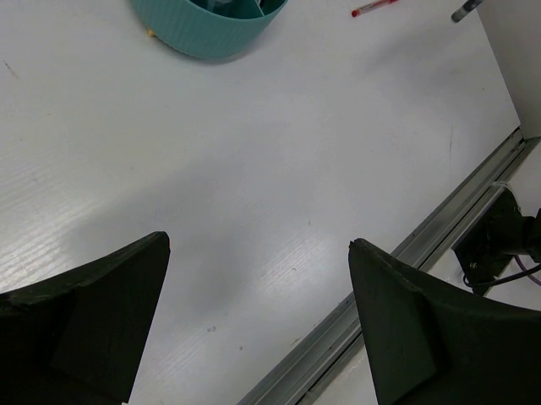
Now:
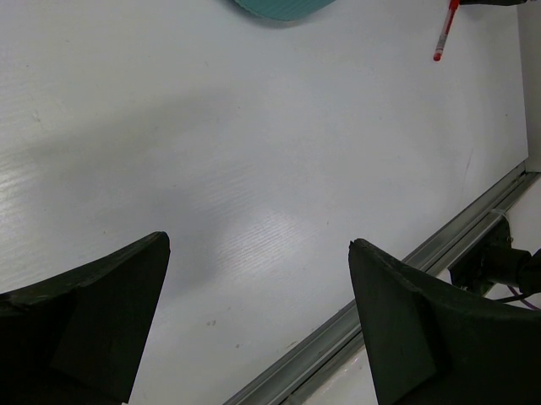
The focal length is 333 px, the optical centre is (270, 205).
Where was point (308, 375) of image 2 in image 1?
[321, 371]
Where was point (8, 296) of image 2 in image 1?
on the gripper
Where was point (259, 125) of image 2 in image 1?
[224, 147]
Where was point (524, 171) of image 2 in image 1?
[522, 139]
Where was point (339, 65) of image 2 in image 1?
[290, 81]
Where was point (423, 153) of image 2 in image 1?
[396, 141]
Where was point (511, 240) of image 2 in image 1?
[519, 208]
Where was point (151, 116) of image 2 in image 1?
[126, 158]
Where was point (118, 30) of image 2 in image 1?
[87, 96]
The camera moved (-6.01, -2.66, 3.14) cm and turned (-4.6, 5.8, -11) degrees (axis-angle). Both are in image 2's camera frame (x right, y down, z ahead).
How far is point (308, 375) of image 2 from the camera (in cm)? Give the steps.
Match in image 1: (321, 371)
Lens distortion: small
Without the rotation = (321, 371) rotated by (4.6, -5.8, 11) degrees = (257, 341)
Parallax in x = 257 − 308 = -51 px
Pixels from centre = 257 − 270 = -13 px
Depth = (focal length × move right − pixels from centre × move ahead) / parallax = (333 × (-6.01) − (-13) × 3.14) / (-51) = (-2001.33 − (-40.82)) / (-51) = -1960.51 / (-51) = 38.4 cm
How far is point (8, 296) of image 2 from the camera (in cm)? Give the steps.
Match in image 1: it moves with the camera, so can't triangulate
Depth ≈ 7.8 cm
